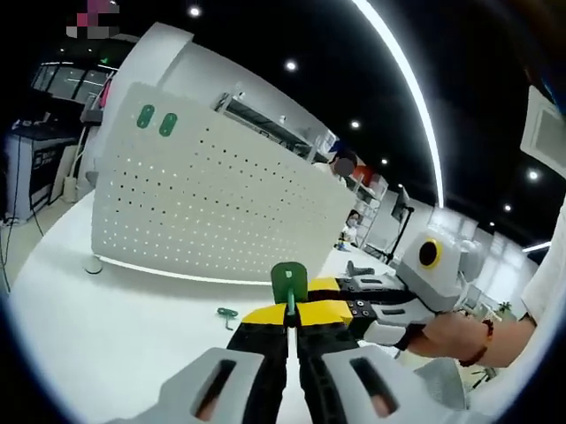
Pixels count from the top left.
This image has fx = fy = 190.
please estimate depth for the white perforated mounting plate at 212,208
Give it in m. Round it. approximately 0.37 meters
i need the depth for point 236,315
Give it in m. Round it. approximately 0.35 meters
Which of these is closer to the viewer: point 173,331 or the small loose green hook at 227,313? point 173,331
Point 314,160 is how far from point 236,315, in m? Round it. approximately 3.28 meters
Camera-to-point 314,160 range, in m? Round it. approximately 3.32 meters
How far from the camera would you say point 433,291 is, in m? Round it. approximately 0.12 meters
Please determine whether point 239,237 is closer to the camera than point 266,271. yes
